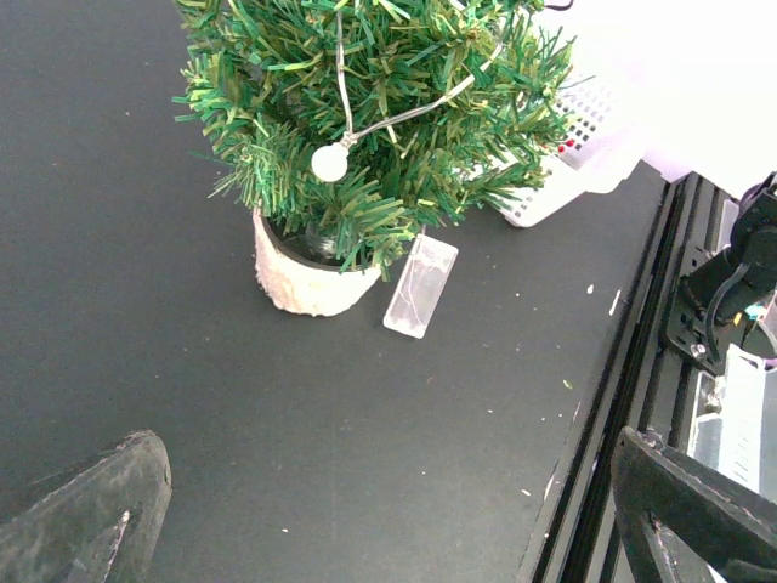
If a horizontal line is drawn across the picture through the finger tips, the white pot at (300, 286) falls above it.
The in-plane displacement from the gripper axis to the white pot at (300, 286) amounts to 6 centimetres to the left and 6 centimetres down.
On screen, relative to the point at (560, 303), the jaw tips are lower.
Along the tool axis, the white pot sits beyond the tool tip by 22 centimetres.
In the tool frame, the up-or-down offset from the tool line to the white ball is 4 centimetres up.
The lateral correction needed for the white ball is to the left.
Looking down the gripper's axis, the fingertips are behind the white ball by 14 centimetres.
